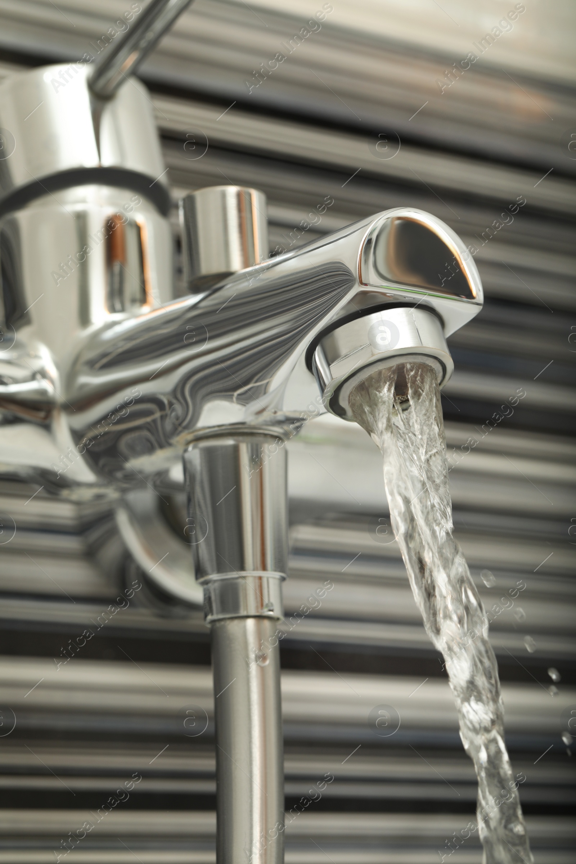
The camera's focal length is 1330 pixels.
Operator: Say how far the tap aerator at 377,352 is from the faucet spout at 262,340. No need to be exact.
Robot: Just about 31 millimeters.
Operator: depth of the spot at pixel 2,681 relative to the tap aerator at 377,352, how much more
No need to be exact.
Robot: About 109 millimeters.
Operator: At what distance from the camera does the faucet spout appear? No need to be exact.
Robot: Approximately 292 millimeters.
